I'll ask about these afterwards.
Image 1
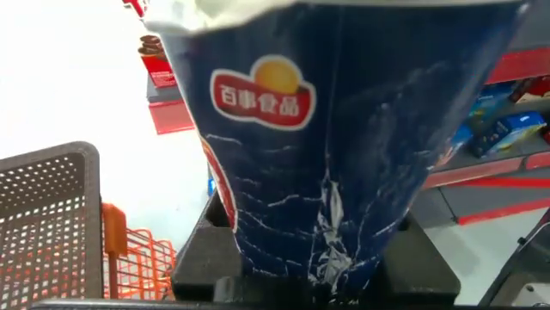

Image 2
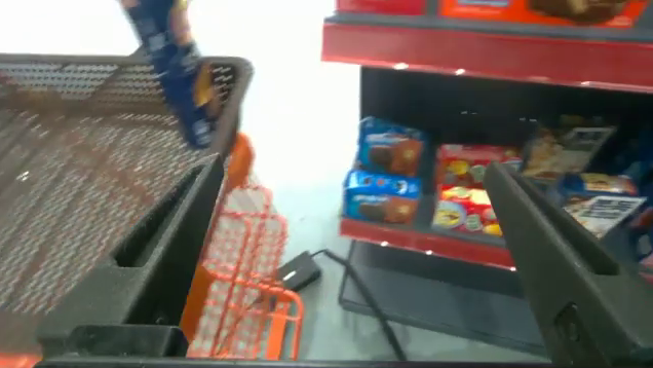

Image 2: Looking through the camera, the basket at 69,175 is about 44.5 centimetres away.
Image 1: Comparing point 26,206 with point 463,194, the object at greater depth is point 463,194.
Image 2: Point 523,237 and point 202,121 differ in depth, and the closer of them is point 523,237.
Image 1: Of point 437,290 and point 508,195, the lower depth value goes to point 437,290.
